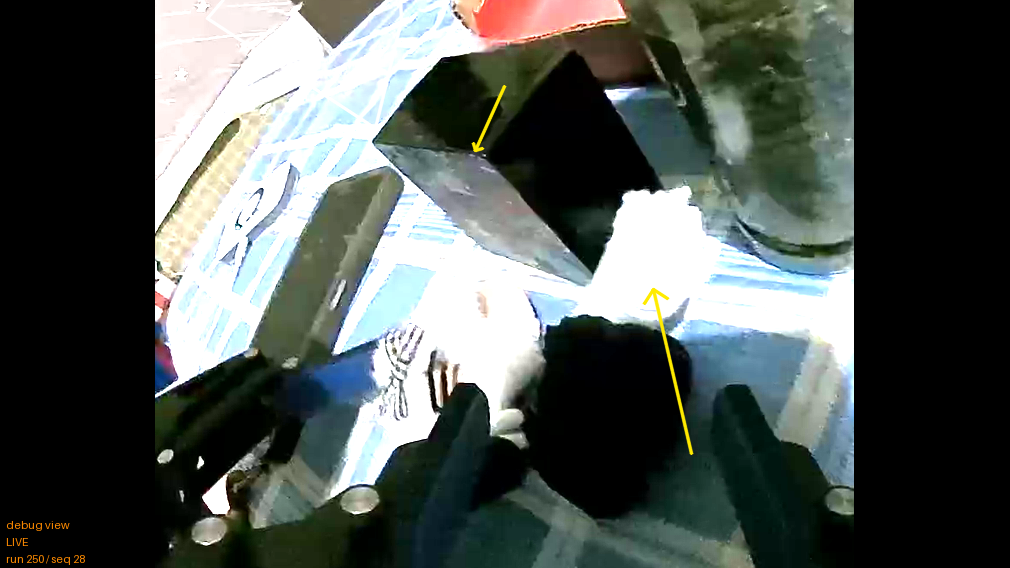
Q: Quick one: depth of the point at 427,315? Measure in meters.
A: 0.170 m
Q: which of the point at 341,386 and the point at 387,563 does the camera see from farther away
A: The point at 341,386
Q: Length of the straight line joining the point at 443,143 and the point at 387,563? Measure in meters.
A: 0.104 m
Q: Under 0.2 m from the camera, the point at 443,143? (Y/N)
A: Y
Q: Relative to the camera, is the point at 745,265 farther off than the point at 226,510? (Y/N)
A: N
